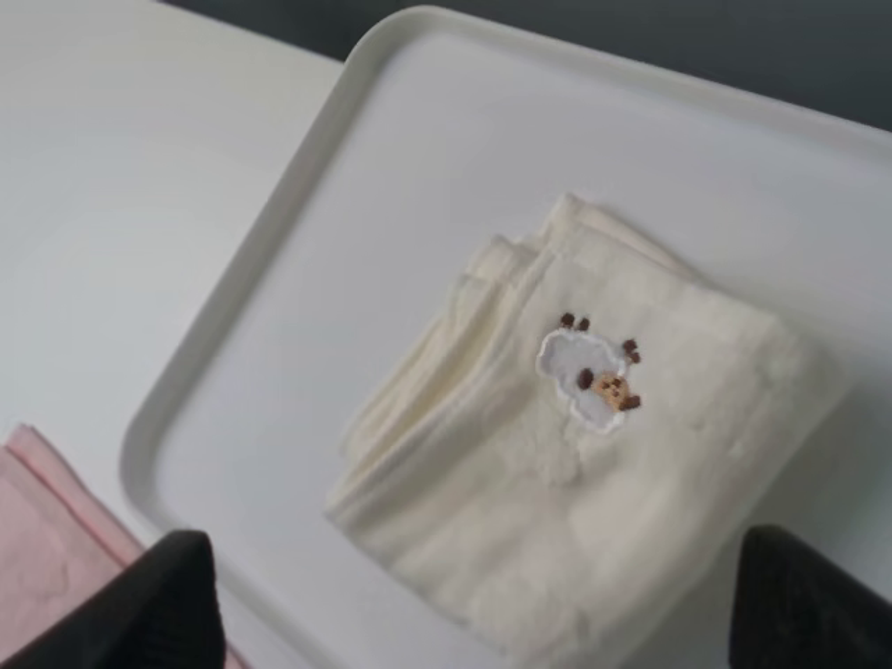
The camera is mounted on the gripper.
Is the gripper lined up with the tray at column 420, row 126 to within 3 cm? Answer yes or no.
yes
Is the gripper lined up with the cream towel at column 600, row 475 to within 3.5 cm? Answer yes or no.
no
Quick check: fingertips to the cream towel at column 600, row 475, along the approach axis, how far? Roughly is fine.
13 cm
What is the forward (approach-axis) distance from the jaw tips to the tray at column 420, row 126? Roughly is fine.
29 cm
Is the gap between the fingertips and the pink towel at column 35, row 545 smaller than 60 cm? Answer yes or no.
yes
